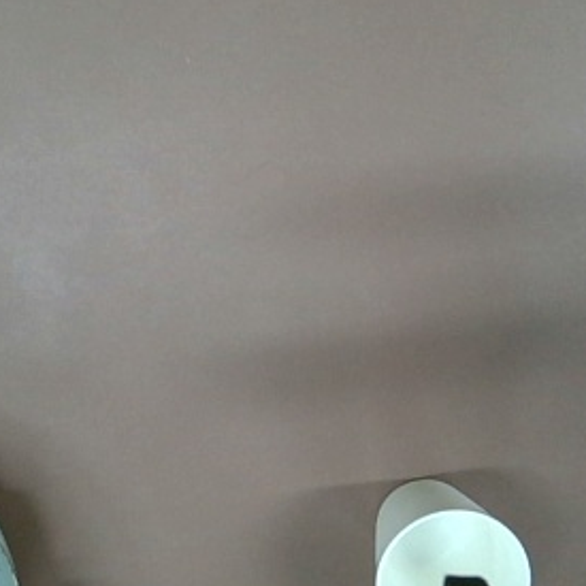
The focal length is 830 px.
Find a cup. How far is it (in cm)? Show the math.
Position in the image: (435, 533)
Edges: (376, 566), (529, 566)
Apparent size = 529 - 376 = 153 px
Real size: about 7.7 cm
Depth = focal length * real size / apparent size = 830 * 7.7 / 153 = 41.8 cm
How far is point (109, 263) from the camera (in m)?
0.48
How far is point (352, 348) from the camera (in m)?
0.48
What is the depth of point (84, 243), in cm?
48.2
